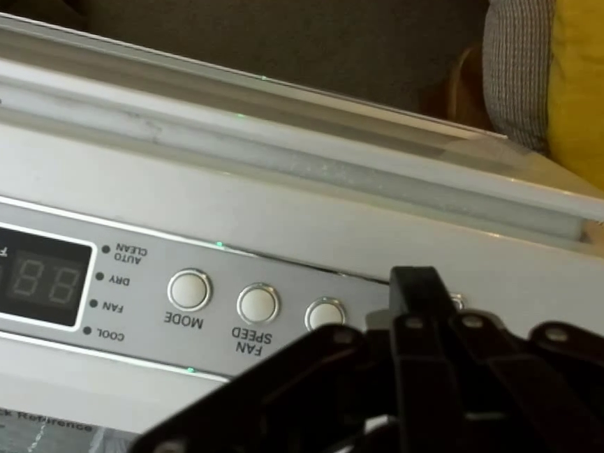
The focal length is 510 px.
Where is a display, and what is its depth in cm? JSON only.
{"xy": [28, 265], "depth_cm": 18.8}
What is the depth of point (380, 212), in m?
0.192
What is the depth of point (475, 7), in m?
0.963
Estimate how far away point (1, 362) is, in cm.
18.8
